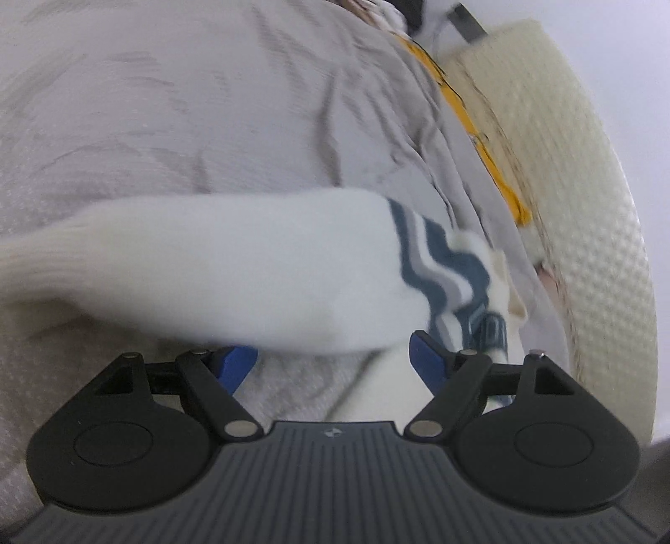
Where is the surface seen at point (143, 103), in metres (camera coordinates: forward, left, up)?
(0.169, 0.133, 0.111)

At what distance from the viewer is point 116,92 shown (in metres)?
0.151

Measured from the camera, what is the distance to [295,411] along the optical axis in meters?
0.195

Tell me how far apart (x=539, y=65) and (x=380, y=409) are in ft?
3.633

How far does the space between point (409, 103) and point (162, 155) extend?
0.523 m

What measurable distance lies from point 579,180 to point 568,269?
30.2 cm

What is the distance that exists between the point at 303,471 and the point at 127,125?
210mm

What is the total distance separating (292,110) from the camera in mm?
309

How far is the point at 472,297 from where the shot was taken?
418mm

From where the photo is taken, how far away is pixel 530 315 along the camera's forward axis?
0.683 metres

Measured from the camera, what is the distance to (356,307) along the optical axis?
0.858 feet

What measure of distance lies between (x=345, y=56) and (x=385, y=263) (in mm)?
358

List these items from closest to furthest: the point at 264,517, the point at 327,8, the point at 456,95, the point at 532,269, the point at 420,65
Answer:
the point at 264,517, the point at 327,8, the point at 420,65, the point at 532,269, the point at 456,95

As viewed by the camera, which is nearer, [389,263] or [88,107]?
[88,107]

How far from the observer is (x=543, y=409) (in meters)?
0.059

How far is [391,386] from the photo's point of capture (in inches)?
10.46

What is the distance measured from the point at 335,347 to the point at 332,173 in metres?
0.182

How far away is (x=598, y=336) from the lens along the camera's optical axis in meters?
0.834

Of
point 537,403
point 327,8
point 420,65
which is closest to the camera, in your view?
point 537,403

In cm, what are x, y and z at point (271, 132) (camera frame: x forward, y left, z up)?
(27.7, 6.0, 12.4)

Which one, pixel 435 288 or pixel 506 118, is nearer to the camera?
pixel 435 288

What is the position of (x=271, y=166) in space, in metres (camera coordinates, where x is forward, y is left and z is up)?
(0.265, 0.057, 0.086)

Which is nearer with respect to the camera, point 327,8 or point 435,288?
point 435,288
